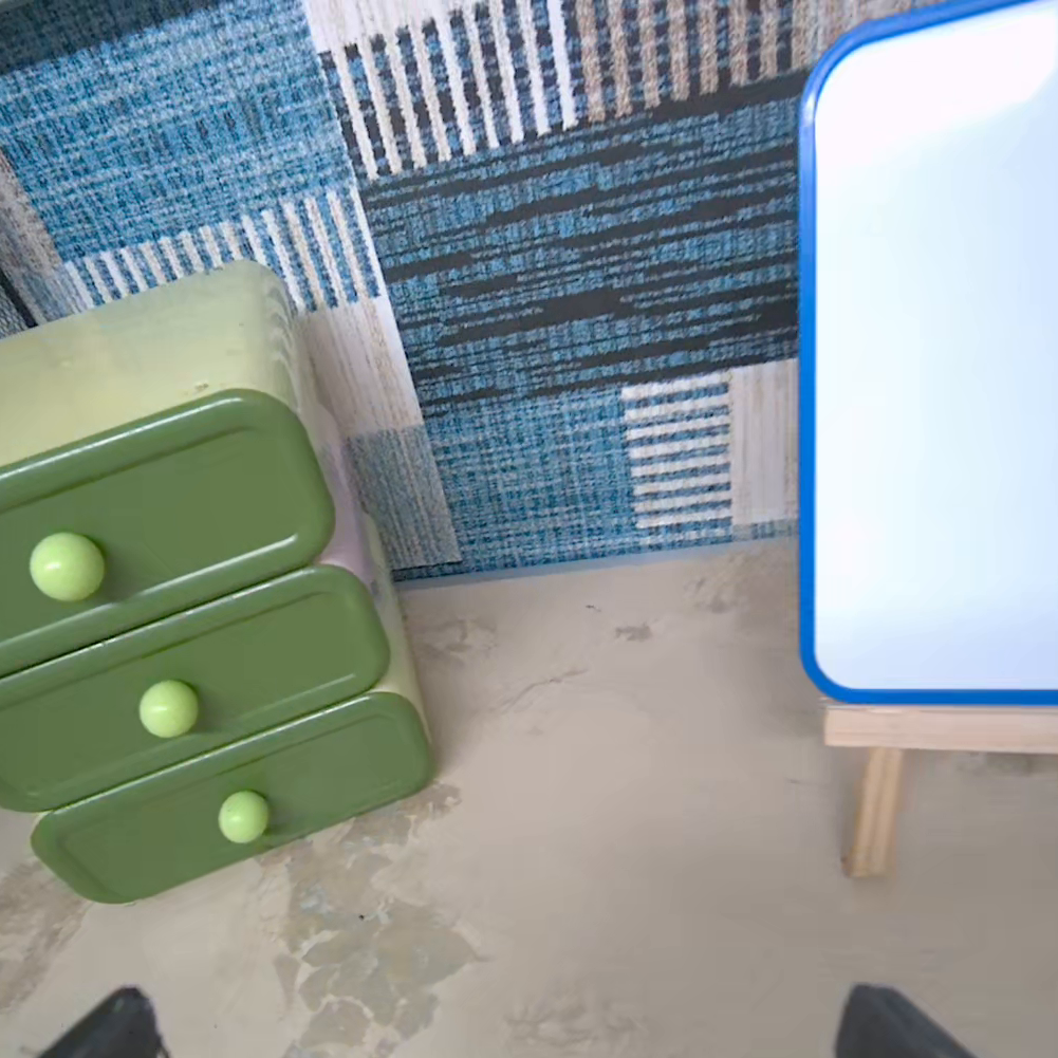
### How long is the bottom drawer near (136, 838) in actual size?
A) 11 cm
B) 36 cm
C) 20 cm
C)

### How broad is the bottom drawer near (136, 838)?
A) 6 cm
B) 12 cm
A)

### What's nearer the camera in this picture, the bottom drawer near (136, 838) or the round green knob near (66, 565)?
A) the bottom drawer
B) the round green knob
B)

